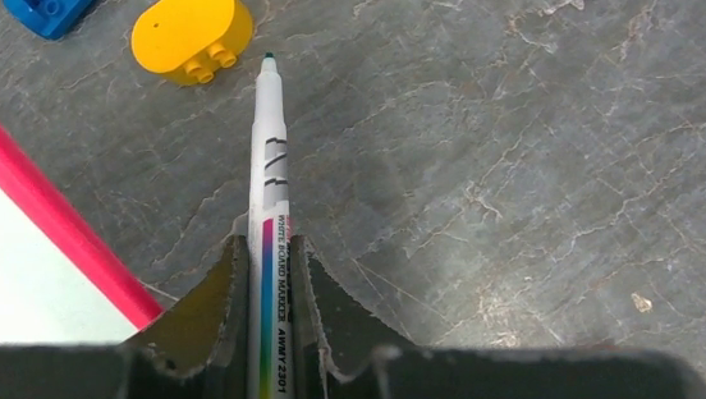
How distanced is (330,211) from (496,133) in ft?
0.308

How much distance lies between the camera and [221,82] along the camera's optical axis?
0.312 meters

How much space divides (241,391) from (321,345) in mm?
28

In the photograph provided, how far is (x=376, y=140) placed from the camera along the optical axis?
29.9 centimetres

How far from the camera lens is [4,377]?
31 mm

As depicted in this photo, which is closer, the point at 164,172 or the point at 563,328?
the point at 563,328

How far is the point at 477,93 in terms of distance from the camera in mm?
292

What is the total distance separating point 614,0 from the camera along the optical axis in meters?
0.285

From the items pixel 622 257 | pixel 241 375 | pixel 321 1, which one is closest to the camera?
pixel 241 375

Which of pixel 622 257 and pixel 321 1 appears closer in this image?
pixel 622 257

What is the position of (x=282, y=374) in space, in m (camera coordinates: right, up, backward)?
(-0.014, -0.033, -0.104)

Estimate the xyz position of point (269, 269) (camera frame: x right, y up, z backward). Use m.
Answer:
(-0.019, -0.015, -0.122)

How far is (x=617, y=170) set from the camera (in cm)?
28.3

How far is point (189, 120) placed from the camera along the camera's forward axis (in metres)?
0.314

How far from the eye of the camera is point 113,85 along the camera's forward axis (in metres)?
0.321

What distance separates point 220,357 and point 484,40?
0.258 meters

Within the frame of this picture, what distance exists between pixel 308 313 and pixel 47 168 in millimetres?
300
